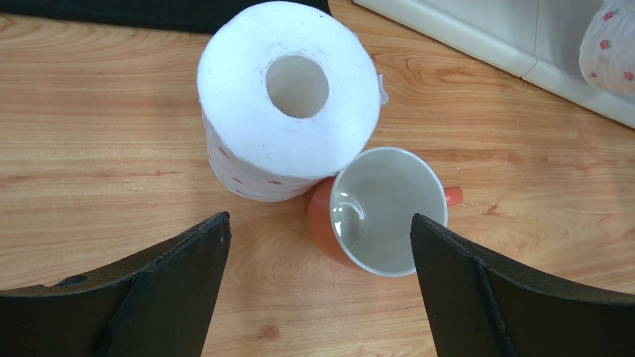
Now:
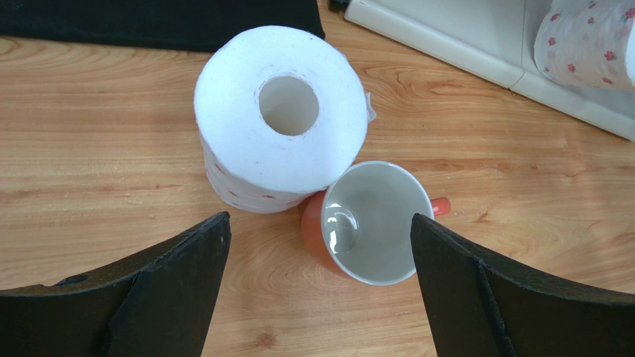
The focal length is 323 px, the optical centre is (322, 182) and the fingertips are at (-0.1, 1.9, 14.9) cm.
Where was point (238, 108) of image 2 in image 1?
[245, 87]
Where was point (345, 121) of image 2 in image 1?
[356, 103]
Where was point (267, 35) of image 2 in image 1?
[274, 11]
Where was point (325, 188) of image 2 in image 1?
[335, 174]
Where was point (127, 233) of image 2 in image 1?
[127, 221]
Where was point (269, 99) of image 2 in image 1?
[276, 80]
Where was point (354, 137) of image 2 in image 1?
[366, 120]
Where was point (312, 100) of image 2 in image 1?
[322, 81]
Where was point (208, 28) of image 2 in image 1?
[211, 8]
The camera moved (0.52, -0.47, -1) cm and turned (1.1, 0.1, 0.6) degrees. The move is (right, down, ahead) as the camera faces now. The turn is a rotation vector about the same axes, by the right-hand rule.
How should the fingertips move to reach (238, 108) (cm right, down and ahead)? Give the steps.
Same point in image 1: (245, 87)
Lens distortion: small, but the point shifts too little to triangulate reliably
Depth by eye ≈ 18.6 cm
Right of the camera = (x - centre x) · depth / focal length = (238 - 322) · 18.6 / 323 = -4.8 cm
Down from the camera = (y - centre y) · depth / focal length = (108 - 182) · 18.6 / 323 = -4.3 cm
From the fingertips = (right, down, depth) - fingertips = (-4.8, -4.3, 18.6) - (-0.1, 1.9, 14.9) = (-4.7, -6.2, 3.7) cm
Between the fingers? no
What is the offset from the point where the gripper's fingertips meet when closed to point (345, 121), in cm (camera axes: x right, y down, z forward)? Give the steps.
Same point in image 1: (356, 103)
Lens distortion: small, but the point shifts too little to triangulate reliably
Depth by eye ≈ 20.5 cm
Right of the camera = (x - centre x) · depth / focal length = (345 - 322) · 20.5 / 323 = 1.5 cm
Down from the camera = (y - centre y) · depth / focal length = (121 - 182) · 20.5 / 323 = -3.9 cm
From the fingertips = (right, down, depth) - fingertips = (1.5, -3.9, 20.5) - (-0.1, 1.9, 14.9) = (1.6, -5.8, 5.6) cm
Between the fingers? no
